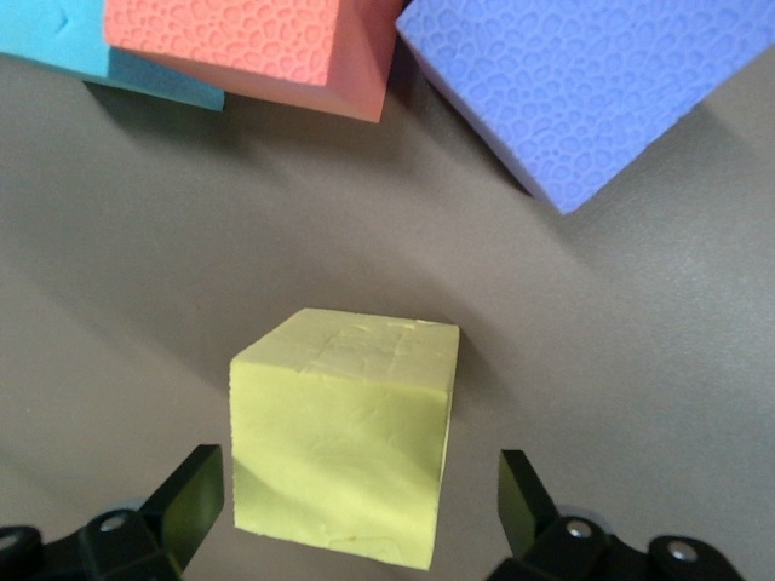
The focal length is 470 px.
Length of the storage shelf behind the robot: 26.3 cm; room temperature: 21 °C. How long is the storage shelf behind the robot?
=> 26.3 cm
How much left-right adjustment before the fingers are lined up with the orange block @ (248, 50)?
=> 2.3 centimeters left
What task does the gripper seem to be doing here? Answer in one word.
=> Grasping
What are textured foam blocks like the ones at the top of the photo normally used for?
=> They are normally used as toys for stacking and building.
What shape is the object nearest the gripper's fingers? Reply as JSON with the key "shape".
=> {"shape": "cube"}
